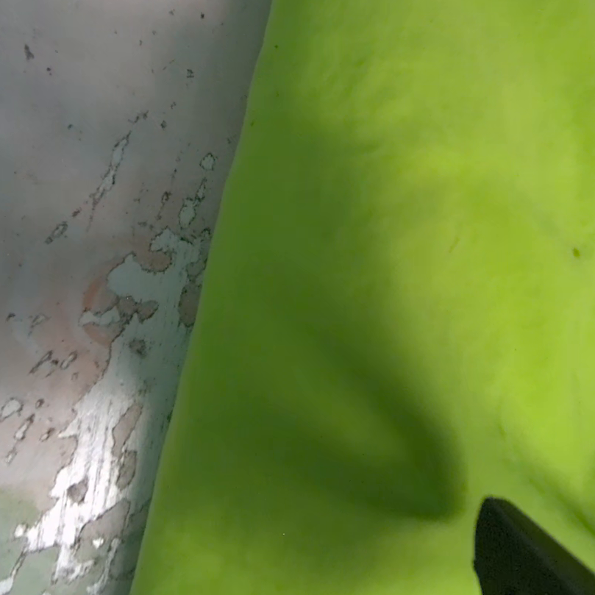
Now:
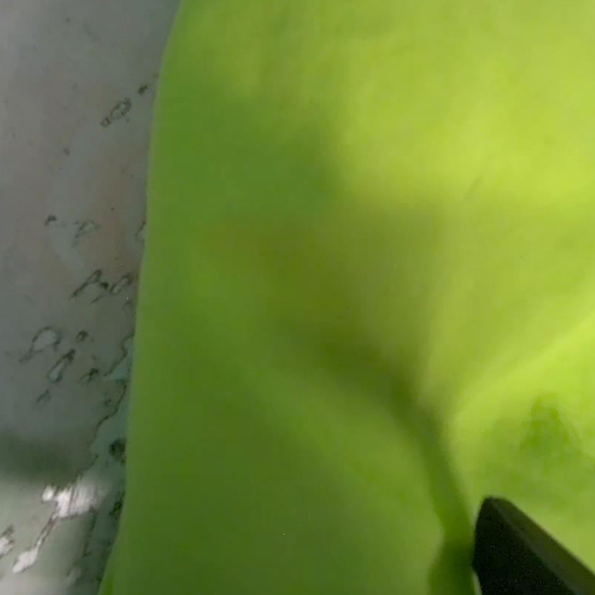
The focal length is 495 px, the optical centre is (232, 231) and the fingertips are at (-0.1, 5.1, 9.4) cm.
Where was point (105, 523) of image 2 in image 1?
[67, 554]
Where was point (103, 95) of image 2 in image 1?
[46, 221]
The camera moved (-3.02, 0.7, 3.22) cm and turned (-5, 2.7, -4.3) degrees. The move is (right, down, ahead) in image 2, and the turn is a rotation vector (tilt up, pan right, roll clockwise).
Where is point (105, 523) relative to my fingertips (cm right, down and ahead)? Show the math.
Same point in image 1: (67, 554)
Lens distortion: small
Without the rotation = (67, 554) rotated by (5, -2.7, 4.3) degrees = (28, 487)
Shift in x = 28 - 105 = -77 px
Pixels from centre = 28 - 232 = -204 px
Depth = (focal length * move right - pixels from centre * move ahead) / shift = (495 * (-3.02) - (-204) * 3.22) / (-77) = (-1494.9 - (-656.88)) / (-77) = -838.02 / (-77) = 10.9 cm
Right of the camera: about -2.8 cm
Down from the camera: about 6.0 cm
Offset = (right, down, depth) - fingertips = (-2.8, 6.0, 10.9) - (-0.1, 5.1, 9.4) = (-2.7, 0.9, 1.5) cm
Between the fingers? maybe
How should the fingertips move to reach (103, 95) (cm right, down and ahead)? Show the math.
Same point in image 1: (46, 221)
Lens distortion: small
Without the rotation = (46, 221) rotated by (5, -2.7, 4.3) degrees = (20, 162)
Shift in x = 20 - 103 = -83 px
Pixels from centre = 20 - 232 = -212 px
Depth = (focal length * move right - pixels from centre * move ahead) / shift = (495 * (-3.02) - (-212) * 3.22) / (-83) = (-1494.9 - (-682.64)) / (-83) = -812.26 / (-83) = 9.8 cm
Right of the camera: about -2.5 cm
Down from the camera: about -2.5 cm
Offset = (right, down, depth) - fingertips = (-2.5, -2.5, 9.8) - (-0.1, 5.1, 9.4) = (-2.4, -7.6, 0.4) cm
Between the fingers? no
